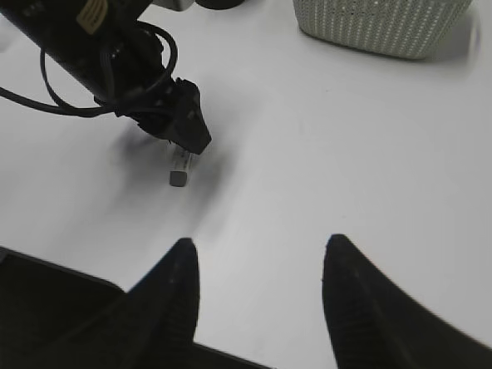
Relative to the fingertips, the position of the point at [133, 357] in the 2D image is lower.
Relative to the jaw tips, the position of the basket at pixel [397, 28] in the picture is higher.
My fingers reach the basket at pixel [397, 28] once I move 146 mm to the right, 44 mm up and 352 mm forward.
